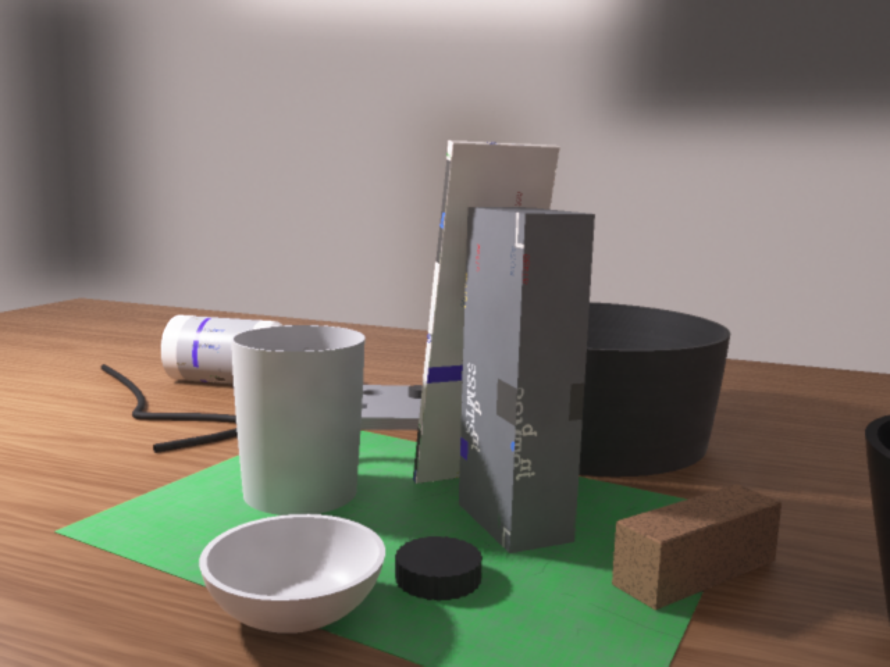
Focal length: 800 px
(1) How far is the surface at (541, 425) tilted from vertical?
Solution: 0°.
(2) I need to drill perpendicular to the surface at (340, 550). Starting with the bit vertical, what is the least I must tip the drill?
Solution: 58°.
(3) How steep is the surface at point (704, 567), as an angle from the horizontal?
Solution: 90°.
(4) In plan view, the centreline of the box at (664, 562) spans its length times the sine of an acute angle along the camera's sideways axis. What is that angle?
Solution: 56°.
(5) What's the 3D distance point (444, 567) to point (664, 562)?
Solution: 11 cm.
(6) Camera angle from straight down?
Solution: 79°.
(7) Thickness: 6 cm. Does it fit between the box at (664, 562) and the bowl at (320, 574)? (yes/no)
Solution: Yes.
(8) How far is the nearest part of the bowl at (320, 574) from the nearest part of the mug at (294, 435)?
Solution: 6 cm.
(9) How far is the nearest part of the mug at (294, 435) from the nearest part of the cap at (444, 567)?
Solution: 8 cm.
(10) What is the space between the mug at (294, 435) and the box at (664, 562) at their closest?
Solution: 17 cm.
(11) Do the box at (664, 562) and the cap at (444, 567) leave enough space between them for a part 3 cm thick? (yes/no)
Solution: Yes.
